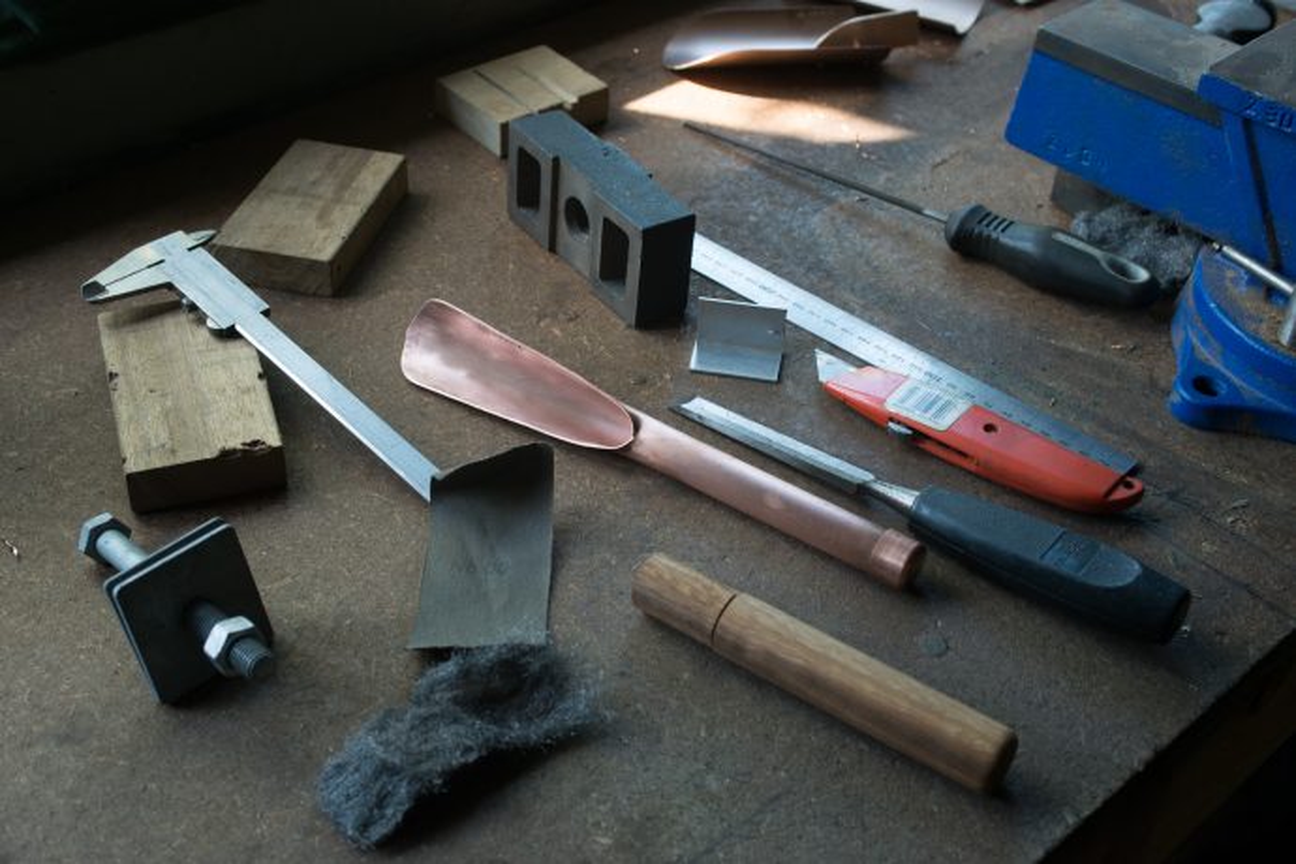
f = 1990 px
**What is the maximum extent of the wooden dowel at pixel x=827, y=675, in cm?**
I make the wooden dowel at pixel x=827, y=675 about 15.2 cm.

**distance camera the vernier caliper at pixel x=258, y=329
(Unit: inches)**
It's about 33.3 in away.

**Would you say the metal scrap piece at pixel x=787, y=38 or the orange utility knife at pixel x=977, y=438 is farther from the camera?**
The metal scrap piece.

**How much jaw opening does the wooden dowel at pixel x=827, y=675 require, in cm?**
Maybe 2.4 cm.

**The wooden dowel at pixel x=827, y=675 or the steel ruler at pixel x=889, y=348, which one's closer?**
Going with the wooden dowel.

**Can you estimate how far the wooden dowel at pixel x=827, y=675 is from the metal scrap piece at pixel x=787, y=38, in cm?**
50.3 cm or so.

